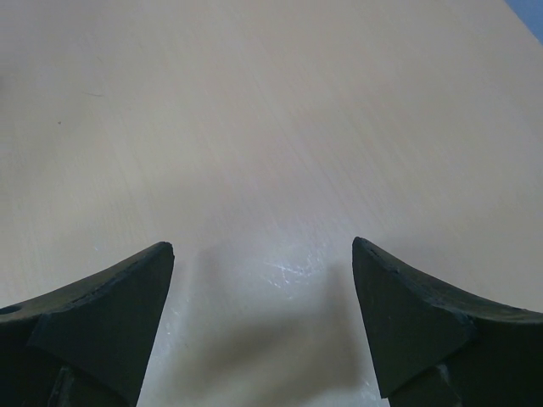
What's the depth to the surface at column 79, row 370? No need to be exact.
Approximately 8 cm.
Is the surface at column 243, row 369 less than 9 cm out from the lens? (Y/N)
N
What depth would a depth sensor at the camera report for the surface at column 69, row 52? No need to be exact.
The surface at column 69, row 52 sits about 22 cm away.
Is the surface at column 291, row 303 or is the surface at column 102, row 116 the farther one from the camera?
That would be the surface at column 102, row 116.
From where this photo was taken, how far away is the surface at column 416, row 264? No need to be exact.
It's about 18 cm away.
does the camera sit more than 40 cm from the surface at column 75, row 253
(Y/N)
N
